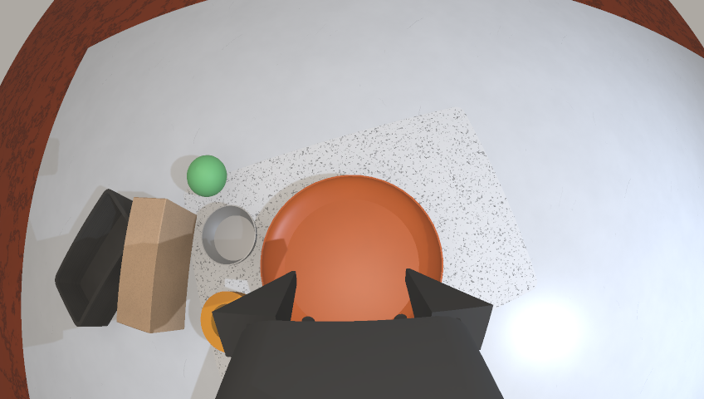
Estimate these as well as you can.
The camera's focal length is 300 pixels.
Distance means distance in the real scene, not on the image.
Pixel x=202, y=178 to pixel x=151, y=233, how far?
Around 6.6 cm.
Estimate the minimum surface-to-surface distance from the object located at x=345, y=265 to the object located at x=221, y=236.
Around 0.7 cm.
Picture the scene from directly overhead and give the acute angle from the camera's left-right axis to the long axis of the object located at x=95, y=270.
Around 52°.
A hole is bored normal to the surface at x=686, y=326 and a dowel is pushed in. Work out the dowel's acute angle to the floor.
Around 90°.
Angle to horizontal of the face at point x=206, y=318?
Around 0°.
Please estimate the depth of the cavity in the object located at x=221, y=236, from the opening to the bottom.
Around 1.4 cm.
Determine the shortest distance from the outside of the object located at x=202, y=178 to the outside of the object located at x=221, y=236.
Around 1.6 cm.
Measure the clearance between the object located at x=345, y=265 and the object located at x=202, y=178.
Around 6.2 cm.
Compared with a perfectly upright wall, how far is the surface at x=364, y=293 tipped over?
Around 90°.
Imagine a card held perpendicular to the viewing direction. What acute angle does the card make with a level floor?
Around 18°.
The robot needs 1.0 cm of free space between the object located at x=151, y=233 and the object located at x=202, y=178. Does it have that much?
Yes.
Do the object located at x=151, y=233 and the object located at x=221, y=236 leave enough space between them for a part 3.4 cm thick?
No.
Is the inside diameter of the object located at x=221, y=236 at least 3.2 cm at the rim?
Yes.
